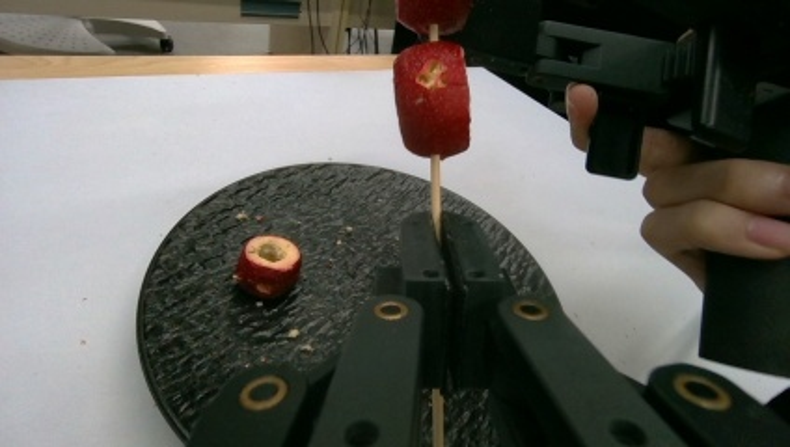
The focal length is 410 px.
At its longest, the red fruit chunk at (431, 84) measures roughly 0.023 m.
Seen from the camera, the round black plate lies at a depth of 0.256 m.
The red fruit chunk at (431, 84) has a width of 0.016 m.
The scene depth at the red fruit chunk at (431, 84) is 0.085 m.
